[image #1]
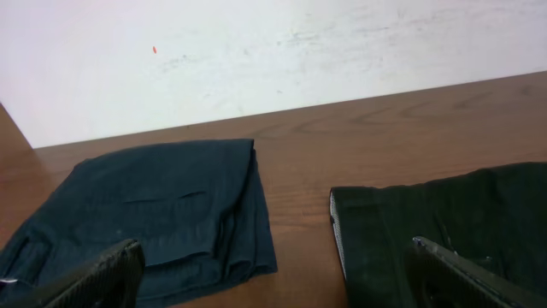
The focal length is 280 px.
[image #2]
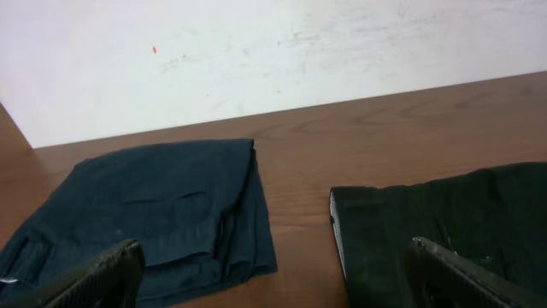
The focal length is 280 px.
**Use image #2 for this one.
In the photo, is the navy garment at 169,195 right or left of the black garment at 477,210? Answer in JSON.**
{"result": "left"}

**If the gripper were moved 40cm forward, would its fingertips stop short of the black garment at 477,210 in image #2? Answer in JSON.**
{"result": false}

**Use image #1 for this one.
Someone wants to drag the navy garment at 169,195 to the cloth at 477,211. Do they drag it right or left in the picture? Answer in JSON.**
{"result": "right"}

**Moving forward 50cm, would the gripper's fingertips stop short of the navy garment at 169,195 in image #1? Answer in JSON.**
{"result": false}

